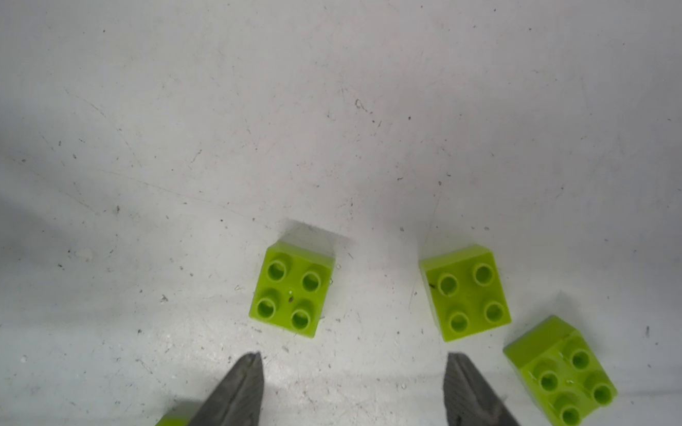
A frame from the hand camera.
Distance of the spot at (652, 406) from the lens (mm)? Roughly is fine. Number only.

170

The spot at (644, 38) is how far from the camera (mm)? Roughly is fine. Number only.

160

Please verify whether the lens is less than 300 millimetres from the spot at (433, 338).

yep

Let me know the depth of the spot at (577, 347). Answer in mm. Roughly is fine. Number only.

149

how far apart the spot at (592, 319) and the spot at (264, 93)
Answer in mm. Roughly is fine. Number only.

194

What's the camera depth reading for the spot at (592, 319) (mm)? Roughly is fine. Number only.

170

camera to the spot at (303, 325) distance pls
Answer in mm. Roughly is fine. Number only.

159

